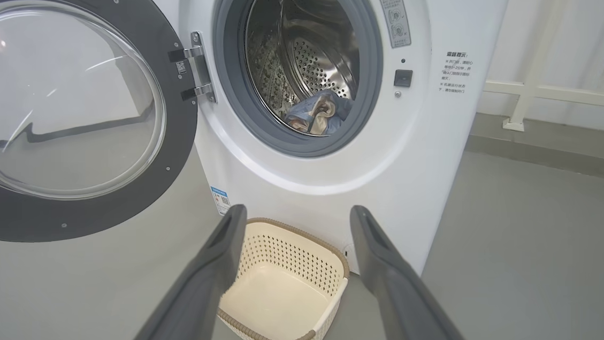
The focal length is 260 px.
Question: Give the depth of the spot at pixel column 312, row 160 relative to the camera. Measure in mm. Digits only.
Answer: 538

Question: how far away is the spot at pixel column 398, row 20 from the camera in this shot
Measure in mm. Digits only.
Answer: 350

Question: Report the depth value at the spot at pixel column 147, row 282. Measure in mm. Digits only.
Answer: 651

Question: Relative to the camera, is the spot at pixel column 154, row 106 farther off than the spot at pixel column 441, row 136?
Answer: yes

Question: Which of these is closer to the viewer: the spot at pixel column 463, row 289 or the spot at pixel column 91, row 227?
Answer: spot at pixel column 91, row 227

